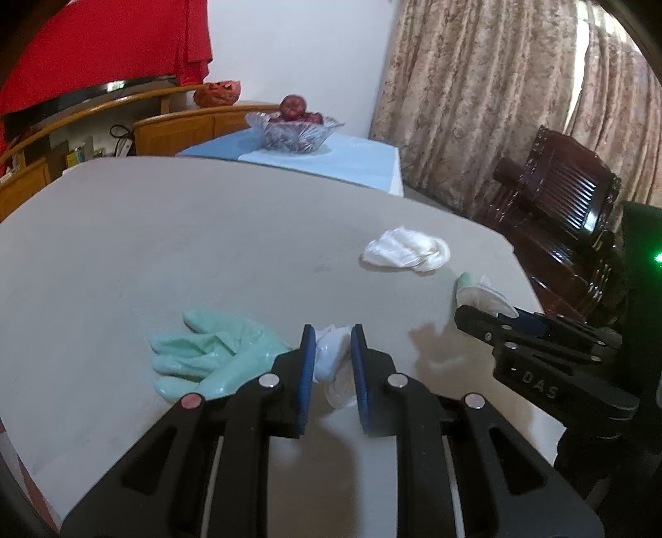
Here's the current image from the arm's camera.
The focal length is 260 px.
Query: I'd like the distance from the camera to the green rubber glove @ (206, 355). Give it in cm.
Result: It's about 14.2 centimetres away.
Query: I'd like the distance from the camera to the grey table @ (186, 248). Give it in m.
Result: Maybe 0.255 metres.
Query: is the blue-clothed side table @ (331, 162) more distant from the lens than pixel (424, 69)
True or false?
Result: False.
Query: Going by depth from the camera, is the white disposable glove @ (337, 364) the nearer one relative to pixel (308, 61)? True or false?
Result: True.
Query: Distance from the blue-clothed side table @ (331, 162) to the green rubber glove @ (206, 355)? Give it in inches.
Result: That's roughly 21.3 inches.
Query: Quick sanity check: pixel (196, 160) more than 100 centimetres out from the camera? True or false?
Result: False.
